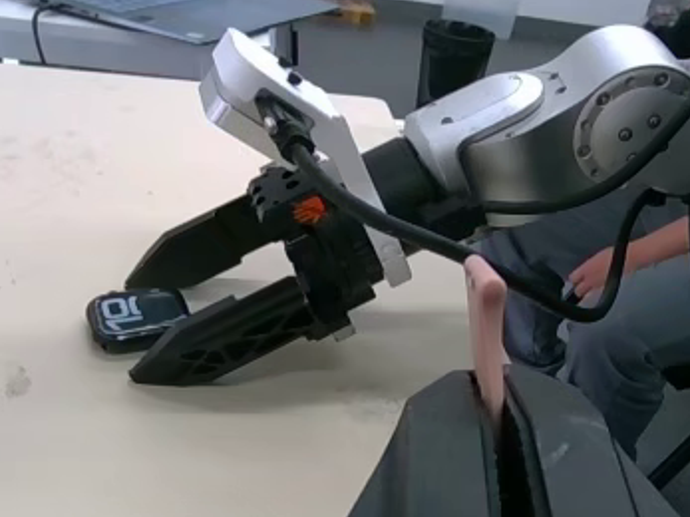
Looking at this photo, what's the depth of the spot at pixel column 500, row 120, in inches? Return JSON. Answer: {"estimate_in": 12.1}
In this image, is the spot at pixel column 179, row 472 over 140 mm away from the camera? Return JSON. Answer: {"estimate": true}
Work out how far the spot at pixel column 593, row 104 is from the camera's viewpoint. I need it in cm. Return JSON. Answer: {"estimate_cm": 29.2}
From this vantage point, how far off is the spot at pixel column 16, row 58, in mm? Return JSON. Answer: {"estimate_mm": 886}
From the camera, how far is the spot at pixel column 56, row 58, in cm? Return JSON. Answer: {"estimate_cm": 88.6}
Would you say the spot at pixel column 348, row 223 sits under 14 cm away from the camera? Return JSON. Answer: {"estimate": false}
